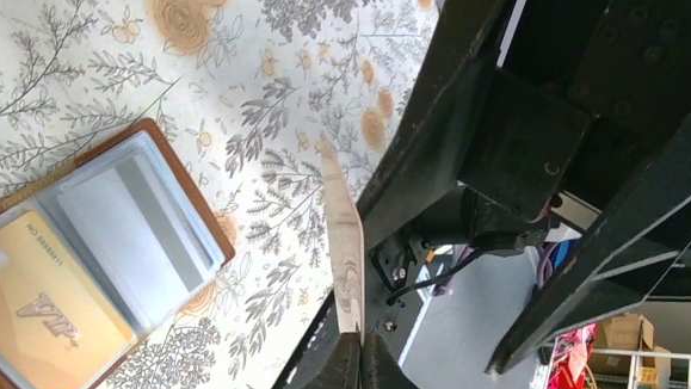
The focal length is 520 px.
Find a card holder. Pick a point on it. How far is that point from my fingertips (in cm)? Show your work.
Where the fingertips would meet: at (364, 336), depth ≈ 14.9 cm
Card holder: at (41, 289), depth ≈ 25.1 cm
Forward = object depth - fingertip depth = 25.1 - 14.9 = 10.2 cm
Right of the fingertips ≈ -16.1 cm
Down from the fingertips ≈ -1.0 cm
Straight-line distance = sqrt(forward^2 + right^2 + down^2) = sqrt(10.2^2 + (-16.1)^2 + (-1.0)^2) = 19.1 cm
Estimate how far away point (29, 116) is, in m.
0.256
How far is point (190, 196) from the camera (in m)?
0.324
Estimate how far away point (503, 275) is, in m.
0.788
